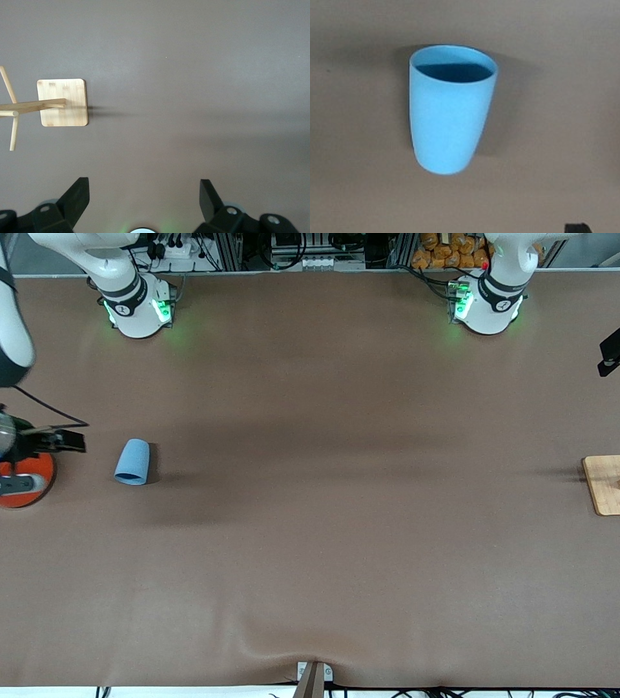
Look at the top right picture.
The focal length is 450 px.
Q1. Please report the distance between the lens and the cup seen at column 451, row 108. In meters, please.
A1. 0.383 meters.

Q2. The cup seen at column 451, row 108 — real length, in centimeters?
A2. 12.2 centimeters.

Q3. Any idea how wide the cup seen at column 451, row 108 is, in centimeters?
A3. 7.4 centimeters.

